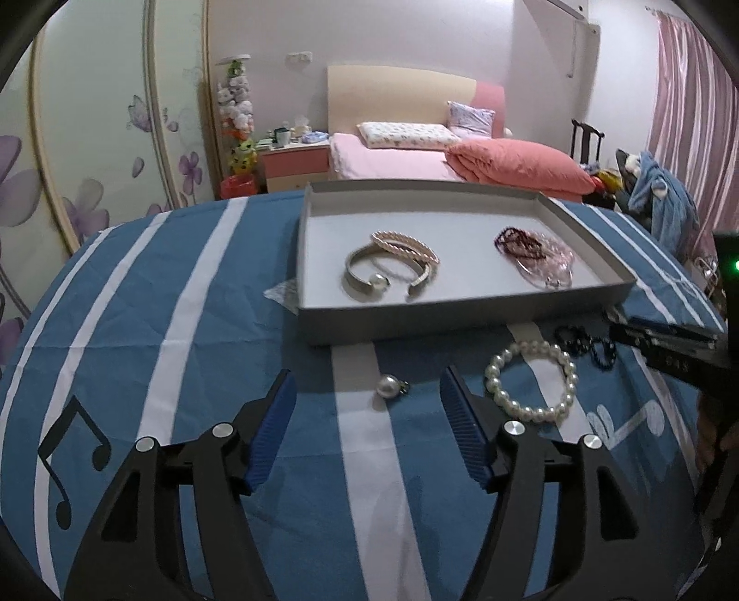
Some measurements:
> How far is the nightstand at (295, 162) from the pink bed at (415, 156)?
roughly 31.0 in
> What's the distance between the spot at pixel (412, 439) and the grey tray at (462, 319)?
roughly 3.3 in
> Depth of the pearl earring at (389, 385) from the viewer?
roughly 6.1 in
> Depth of the nightstand at (295, 162) from the viewer?
roughly 67.0 in
